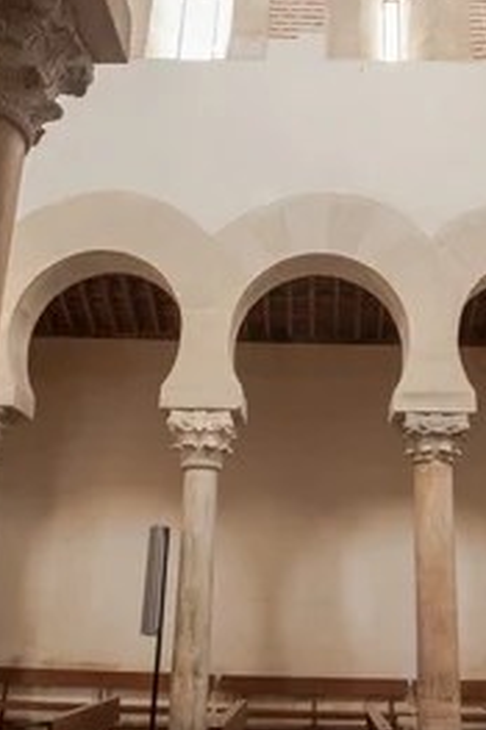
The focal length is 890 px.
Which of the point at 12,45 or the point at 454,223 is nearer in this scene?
the point at 12,45

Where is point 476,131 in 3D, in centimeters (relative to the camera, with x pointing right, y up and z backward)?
(249, 249, -922)

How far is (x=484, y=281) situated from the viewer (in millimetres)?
8795

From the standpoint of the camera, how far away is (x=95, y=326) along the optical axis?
1310 cm

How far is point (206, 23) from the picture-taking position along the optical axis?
34.8 feet

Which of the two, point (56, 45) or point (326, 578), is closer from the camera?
point (56, 45)

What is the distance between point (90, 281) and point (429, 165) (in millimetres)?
4944

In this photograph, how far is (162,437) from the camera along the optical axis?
12884 mm

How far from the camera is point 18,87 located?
3347 mm

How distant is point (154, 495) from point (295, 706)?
337 centimetres

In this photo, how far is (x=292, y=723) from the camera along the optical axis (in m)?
11.2

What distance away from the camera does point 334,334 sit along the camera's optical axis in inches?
511

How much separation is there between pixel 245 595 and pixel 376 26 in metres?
7.57

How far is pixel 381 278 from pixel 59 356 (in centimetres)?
625

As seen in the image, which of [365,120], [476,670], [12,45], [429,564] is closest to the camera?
[12,45]

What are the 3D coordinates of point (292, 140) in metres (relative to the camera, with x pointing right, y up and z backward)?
(0.54, 2.39, -9.35)

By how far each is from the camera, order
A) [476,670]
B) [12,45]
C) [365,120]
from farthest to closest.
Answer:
[476,670], [365,120], [12,45]

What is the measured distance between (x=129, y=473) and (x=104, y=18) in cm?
975

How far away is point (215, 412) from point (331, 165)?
295cm

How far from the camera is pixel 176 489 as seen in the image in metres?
12.7

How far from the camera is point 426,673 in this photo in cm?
758

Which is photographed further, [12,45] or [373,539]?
[373,539]

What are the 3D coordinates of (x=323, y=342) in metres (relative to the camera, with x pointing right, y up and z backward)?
(1.21, 0.34, -13.10)
